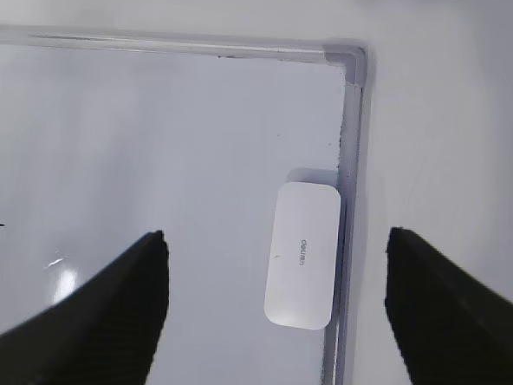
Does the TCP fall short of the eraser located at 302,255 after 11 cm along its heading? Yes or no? yes
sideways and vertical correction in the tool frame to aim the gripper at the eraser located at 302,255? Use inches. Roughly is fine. 1 in to the right; 6 in down
